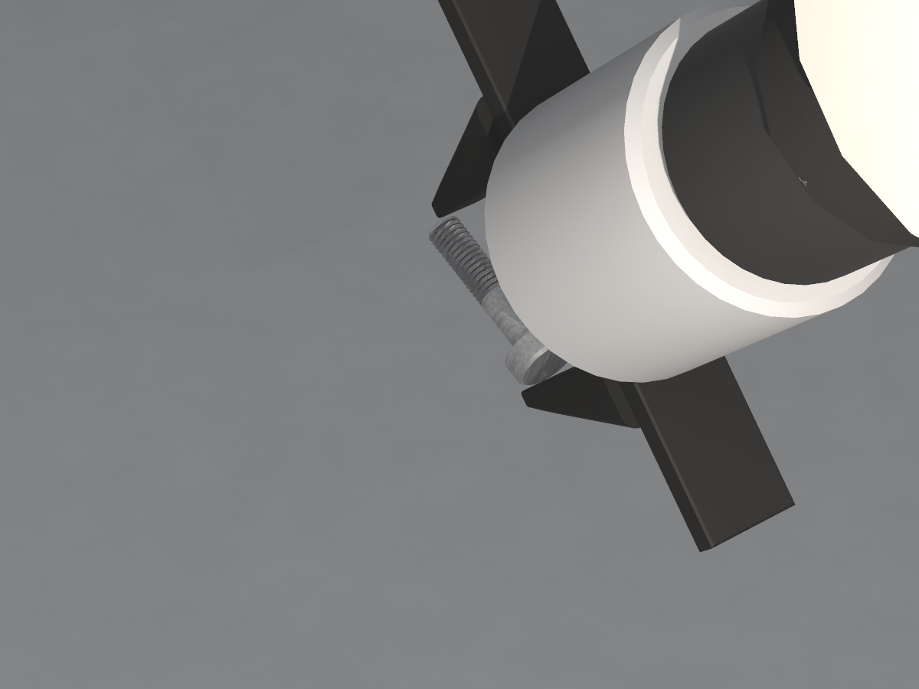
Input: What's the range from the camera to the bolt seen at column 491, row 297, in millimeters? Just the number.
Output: 726
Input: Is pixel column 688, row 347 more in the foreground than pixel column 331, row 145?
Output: yes
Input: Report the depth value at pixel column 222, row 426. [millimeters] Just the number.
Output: 2849
